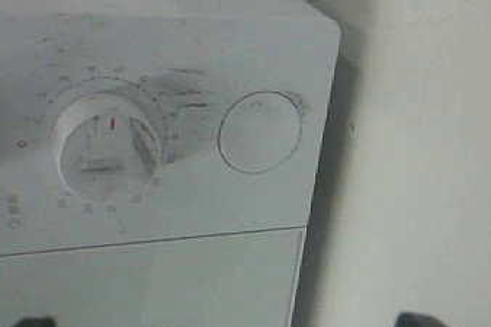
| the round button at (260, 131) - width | 3.5 centimeters |
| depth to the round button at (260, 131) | 28.8 centimeters |
